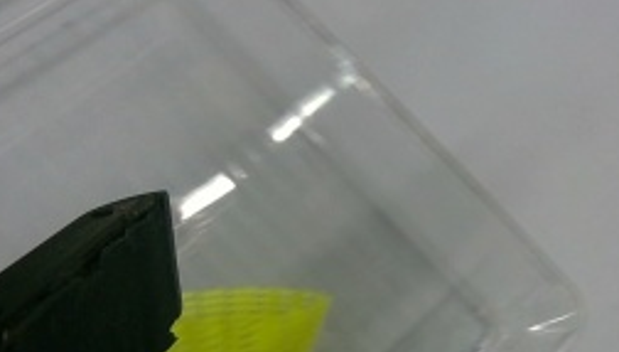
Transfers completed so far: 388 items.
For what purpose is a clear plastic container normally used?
It is normally used to hold or store items while keeping them visible.
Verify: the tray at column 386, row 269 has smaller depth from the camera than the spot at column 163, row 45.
yes
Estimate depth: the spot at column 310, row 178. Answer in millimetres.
242 millimeters
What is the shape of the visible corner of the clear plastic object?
Rounded.
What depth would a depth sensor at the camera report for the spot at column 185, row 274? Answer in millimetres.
231 millimeters
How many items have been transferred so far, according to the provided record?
According to the record, 388 items have been transferred so far.
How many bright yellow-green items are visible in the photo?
There is one bright yellow-green item visible.
